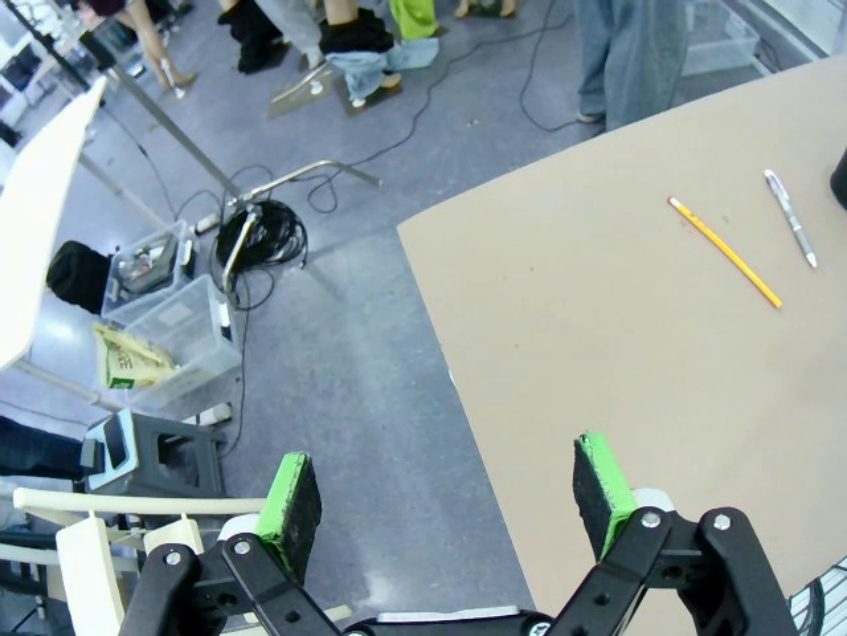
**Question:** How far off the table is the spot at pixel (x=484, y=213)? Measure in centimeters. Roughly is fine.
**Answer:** 0 centimeters

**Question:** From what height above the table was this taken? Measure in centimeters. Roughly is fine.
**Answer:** 49 centimeters

